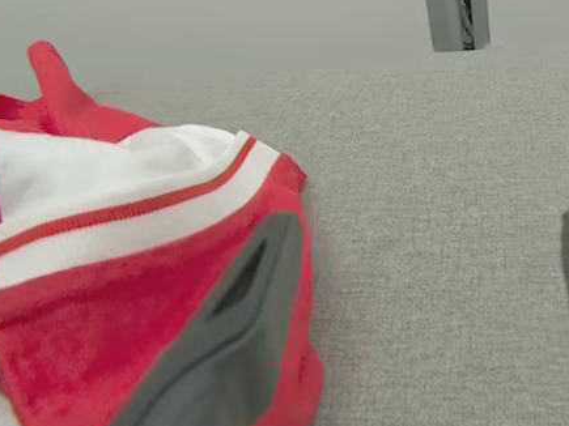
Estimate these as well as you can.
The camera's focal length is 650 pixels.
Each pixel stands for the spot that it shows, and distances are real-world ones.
Input: how far away is the spot at pixel (33, 322) from the spot at pixel (533, 312)
Use a full sentence.
Output: The 3D distance between the spot at pixel (533, 312) and the spot at pixel (33, 322) comes to 14.5 centimetres.
Input: Check if the spot at pixel (25, 383) is closer to camera than the spot at pixel (398, 269).
Output: yes
Input: From the camera's point of view, is the spot at pixel (533, 312) more than 50 centimetres away?
Output: no
Input: Of the spot at pixel (441, 0) and the spot at pixel (33, 322), which has the smaller depth? Use a full sentence.
Output: Measured from the camera, the closer of the spot at pixel (441, 0) and the spot at pixel (33, 322) is the spot at pixel (33, 322).
